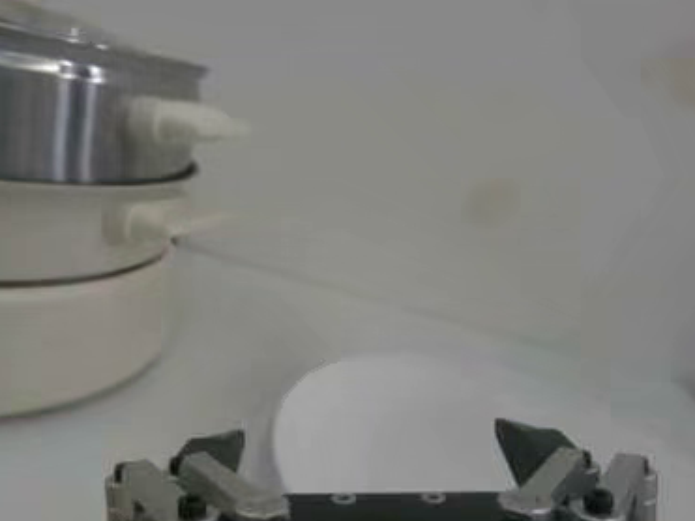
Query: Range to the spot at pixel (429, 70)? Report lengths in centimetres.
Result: Around 66.4 cm.
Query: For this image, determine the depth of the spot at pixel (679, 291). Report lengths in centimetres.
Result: That's 67.4 cm.
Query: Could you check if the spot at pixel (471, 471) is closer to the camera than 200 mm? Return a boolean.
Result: False
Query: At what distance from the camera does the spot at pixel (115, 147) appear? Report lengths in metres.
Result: Around 0.346 m.
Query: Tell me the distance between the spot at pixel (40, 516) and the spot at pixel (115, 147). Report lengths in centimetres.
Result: I'd say 19.8 cm.
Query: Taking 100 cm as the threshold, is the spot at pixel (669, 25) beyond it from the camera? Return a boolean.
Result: False
